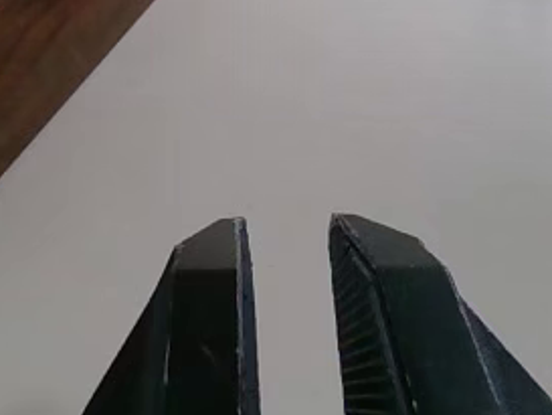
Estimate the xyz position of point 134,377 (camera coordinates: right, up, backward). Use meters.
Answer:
(-0.013, -0.015, -0.071)

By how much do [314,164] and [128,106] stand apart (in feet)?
0.16

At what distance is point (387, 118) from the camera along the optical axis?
19.8cm

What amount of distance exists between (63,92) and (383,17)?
0.09 m

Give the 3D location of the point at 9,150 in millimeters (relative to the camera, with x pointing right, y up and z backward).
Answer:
(-60, 13, -176)

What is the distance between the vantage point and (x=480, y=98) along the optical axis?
206 millimetres

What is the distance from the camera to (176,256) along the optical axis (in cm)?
8.6

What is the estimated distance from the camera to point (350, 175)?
0.601 feet

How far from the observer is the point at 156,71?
8.18 inches

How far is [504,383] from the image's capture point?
0.07 metres

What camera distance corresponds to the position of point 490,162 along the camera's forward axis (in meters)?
0.19

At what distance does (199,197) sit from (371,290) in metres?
0.10

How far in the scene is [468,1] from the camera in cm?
23.9

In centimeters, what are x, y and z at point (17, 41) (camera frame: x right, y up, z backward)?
(-6.0, 3.9, -18.2)

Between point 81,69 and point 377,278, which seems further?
point 81,69

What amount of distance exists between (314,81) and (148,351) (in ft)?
0.47

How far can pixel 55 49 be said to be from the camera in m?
0.19
